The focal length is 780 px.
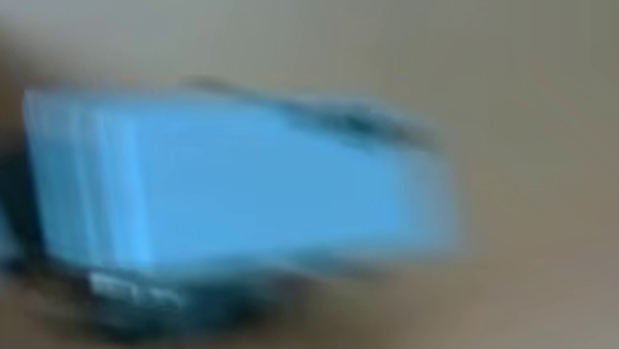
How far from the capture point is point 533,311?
715 millimetres

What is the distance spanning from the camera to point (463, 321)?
85.9 centimetres

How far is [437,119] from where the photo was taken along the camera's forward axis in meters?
0.844

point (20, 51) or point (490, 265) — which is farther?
point (20, 51)

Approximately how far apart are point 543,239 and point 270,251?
22.45 inches

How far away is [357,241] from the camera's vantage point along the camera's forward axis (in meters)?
0.334

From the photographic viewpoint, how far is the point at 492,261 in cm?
93.6

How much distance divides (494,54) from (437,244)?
309 mm

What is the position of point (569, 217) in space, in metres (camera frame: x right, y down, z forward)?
(0.283, 0.047, 0.816)

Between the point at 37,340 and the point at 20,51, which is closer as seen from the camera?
the point at 37,340

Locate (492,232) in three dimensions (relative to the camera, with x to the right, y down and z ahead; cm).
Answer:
(21.7, 6.9, 90.5)

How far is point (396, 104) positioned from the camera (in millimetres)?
869

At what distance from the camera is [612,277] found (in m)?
0.627

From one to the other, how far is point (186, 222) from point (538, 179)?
544 mm

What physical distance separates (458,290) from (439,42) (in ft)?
1.117

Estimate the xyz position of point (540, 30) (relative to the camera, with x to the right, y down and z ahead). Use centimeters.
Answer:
(21.2, -13.3, 69.5)

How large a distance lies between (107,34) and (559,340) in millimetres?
721

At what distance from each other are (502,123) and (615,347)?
31.3cm

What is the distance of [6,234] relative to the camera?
16.96 inches

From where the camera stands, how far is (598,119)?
0.717 m
